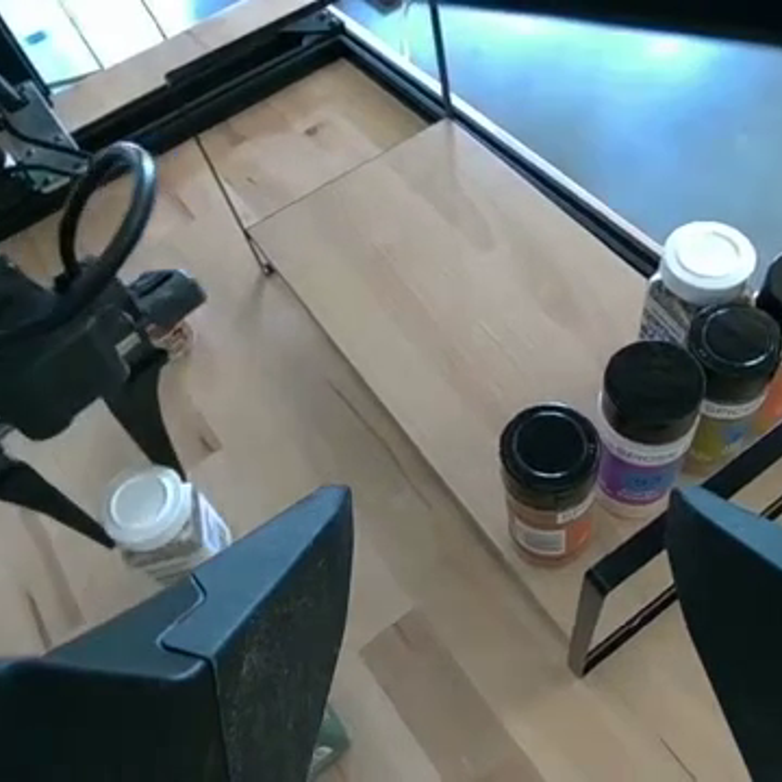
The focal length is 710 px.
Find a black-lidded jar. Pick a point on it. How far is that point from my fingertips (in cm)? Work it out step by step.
Where the fingertips would meet: pixel (516, 514), depth ≈ 10.9 cm
Black-lidded jar: pixel (654, 381), depth ≈ 31.5 cm
Ahead = object depth - fingertip depth = 31.5 - 10.9 = 20.6 cm
Right of the fingertips ≈ 8.2 cm
Down from the fingertips ≈ -2.4 cm
Straight-line distance = sqrt(ahead^2 + right^2 + down^2) = sqrt(20.6^2 + 8.2^2 + (-2.4)^2) = 22.3 cm
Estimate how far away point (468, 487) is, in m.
0.421
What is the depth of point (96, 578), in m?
0.464
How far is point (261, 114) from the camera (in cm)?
71.3
